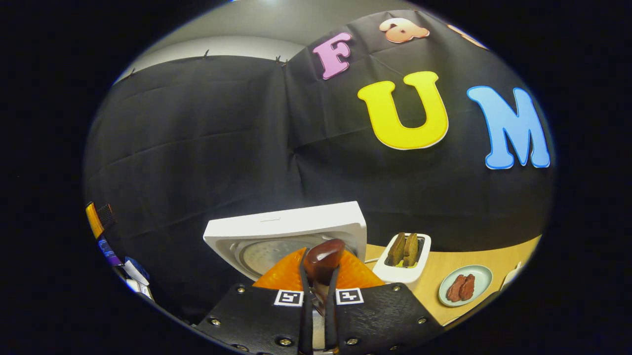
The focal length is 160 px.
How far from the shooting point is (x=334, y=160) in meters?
0.653

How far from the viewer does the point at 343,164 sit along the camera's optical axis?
623 millimetres

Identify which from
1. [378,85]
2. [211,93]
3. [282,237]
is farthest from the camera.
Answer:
[211,93]

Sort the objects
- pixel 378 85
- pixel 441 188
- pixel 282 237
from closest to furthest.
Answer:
pixel 282 237
pixel 441 188
pixel 378 85

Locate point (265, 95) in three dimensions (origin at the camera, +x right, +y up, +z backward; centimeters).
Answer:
(-30.9, 58.6, -79.7)

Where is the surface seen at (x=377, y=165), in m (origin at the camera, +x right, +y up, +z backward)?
(0.211, 0.060, -0.517)

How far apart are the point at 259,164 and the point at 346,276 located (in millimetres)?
801

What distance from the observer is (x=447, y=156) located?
0.341 meters

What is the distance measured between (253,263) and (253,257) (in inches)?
0.74

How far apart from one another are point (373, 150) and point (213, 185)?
2.348 ft

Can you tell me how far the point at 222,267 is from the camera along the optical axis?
0.691m

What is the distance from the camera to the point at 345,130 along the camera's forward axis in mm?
576

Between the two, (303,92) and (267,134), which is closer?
(303,92)

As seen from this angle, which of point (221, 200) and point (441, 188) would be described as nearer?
point (441, 188)

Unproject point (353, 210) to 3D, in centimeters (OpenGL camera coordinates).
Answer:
(4.0, -3.7, -16.6)

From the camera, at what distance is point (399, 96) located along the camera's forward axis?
15.72 inches

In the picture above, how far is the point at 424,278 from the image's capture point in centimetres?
32.2

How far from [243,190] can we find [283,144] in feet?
1.158

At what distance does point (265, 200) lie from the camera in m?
0.820

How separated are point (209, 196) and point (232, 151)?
0.279 meters

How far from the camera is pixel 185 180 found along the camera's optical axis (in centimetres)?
54.4

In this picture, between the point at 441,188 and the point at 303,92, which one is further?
the point at 303,92

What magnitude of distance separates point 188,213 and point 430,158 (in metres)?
1.003
